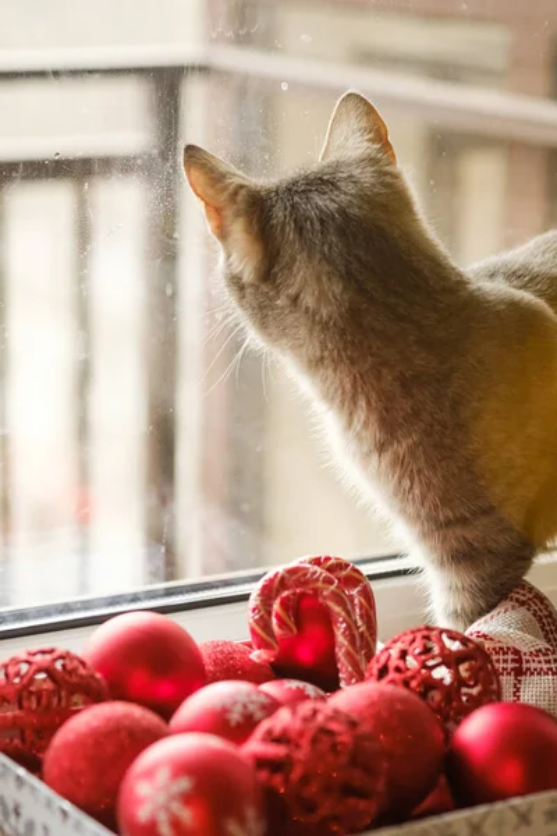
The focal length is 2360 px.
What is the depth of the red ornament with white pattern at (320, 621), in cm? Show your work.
Edge pixels: (331, 556), (331, 690)
Real span ≈ 6.8 cm
Apparent span = 690 - 556 = 134 px
Distance = focal length · real span / apparent span = 2360 · 6.8 / 134 = 119.8 cm
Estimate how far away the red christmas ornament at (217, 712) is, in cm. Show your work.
Edge pixels: (170, 729), (278, 703)
Real span ≈ 5.0 cm
Apparent span = √((278 - 170)² + (729 - 703)²) = 111 px
Distance = focal length · real span / apparent span = 2360 · 5.0 / 111 = 106.3 cm
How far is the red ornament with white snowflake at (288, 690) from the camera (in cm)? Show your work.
Edge pixels: (259, 686), (326, 697)
Real span ≈ 3.2 cm
Apparent span = √((326 - 259)² + (697 - 686)²) = 68 px
Distance = focal length · real span / apparent span = 2360 · 3.2 / 68 = 111.1 cm
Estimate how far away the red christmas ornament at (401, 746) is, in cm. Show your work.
Edge pixels: (347, 687), (408, 814)
Real span ≈ 6.3 cm
Apparent span = √((408 - 347)² + (814 - 687)²) = 141 px
Distance = focal length · real span / apparent span = 2360 · 6.3 / 141 = 105.4 cm
